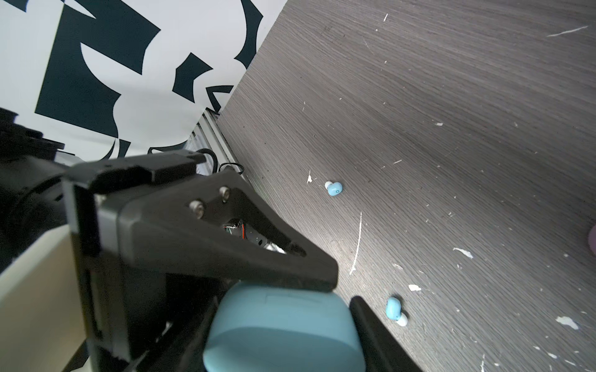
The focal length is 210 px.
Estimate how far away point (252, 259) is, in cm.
7.8
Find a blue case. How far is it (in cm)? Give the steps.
Location: (284, 337)
Edge pixels: (211, 327), (355, 327)
Size in the image = 355 − 211 = 144 px
Physical size ≈ 5.4 cm
Distance = focal length × physical size ÷ size in the image = 210 × 5.4 ÷ 144 = 7.9 cm
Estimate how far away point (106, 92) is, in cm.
44.6
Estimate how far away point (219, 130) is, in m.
0.534
